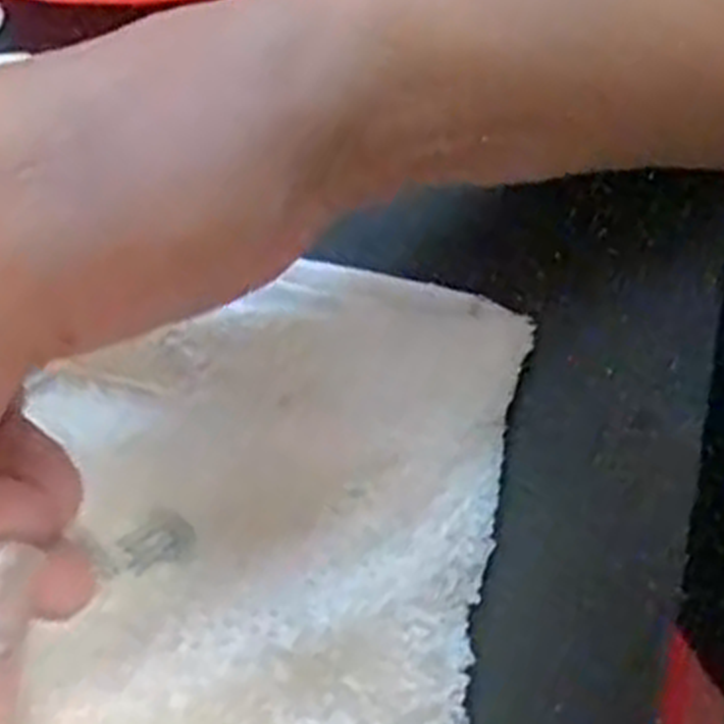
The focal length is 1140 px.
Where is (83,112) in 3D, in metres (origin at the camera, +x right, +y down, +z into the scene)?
(-0.044, -0.040, 0.189)

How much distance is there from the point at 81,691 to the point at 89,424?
0.061 metres

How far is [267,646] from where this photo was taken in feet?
0.865

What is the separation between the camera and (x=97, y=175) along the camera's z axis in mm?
191

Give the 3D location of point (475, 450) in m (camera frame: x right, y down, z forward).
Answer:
(0.028, 0.021, 0.279)

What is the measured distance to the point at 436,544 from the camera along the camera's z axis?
267mm

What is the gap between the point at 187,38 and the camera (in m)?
0.209

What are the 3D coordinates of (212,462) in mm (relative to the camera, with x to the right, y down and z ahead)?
(-34, 23, 288)

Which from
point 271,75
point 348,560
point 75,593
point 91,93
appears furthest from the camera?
point 348,560

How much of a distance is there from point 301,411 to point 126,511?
0.151 ft

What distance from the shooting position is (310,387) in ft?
0.935

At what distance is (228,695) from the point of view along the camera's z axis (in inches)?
10.37

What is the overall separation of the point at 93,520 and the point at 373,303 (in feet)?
0.269

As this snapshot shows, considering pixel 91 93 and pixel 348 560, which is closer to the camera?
pixel 91 93

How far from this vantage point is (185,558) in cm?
28.2

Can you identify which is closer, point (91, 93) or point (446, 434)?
point (91, 93)

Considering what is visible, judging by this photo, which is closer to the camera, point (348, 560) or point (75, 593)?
point (75, 593)

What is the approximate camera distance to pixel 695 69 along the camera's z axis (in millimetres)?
258

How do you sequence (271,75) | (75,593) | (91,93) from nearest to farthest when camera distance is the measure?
(91,93) < (271,75) < (75,593)

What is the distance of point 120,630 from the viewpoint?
0.279 meters

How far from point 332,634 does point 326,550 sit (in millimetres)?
18
